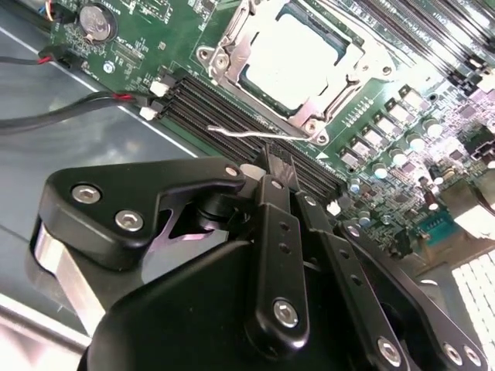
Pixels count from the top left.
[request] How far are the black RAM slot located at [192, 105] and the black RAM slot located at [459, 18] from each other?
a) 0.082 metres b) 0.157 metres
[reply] b) 0.157 metres
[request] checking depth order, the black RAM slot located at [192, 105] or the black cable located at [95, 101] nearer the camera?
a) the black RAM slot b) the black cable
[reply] b) the black cable
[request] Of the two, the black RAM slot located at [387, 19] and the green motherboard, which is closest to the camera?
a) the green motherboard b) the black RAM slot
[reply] b) the black RAM slot
